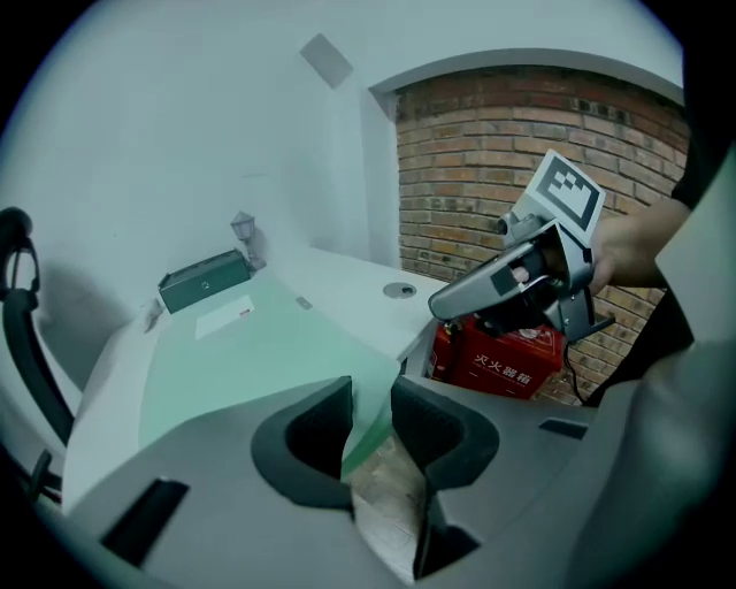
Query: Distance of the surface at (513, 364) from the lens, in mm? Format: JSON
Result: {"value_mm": 469}
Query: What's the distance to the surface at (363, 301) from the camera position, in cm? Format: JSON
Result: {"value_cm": 30.9}
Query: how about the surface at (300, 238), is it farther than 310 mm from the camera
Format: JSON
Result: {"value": true}
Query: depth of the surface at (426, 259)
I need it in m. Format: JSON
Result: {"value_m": 0.773}
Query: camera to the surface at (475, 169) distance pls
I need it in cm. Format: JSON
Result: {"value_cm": 48.1}
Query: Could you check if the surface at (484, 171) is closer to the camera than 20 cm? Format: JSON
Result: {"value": false}
